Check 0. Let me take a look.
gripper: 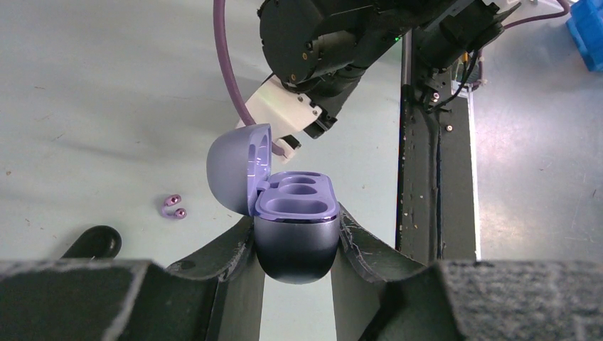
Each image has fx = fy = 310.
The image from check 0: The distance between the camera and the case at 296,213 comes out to 9.6 centimeters.
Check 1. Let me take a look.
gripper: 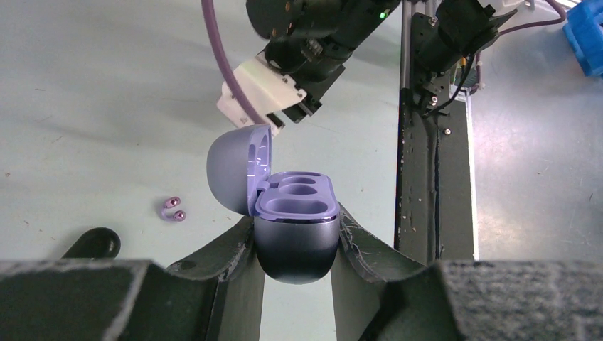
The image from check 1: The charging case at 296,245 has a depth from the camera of 9.4 centimeters.
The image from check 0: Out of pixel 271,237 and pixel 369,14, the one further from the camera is pixel 369,14.
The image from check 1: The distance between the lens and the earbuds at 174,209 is 35.1 centimeters.
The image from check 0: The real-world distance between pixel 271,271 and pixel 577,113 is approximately 74.7 centimeters.
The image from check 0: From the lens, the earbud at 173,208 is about 35.0 centimeters away.
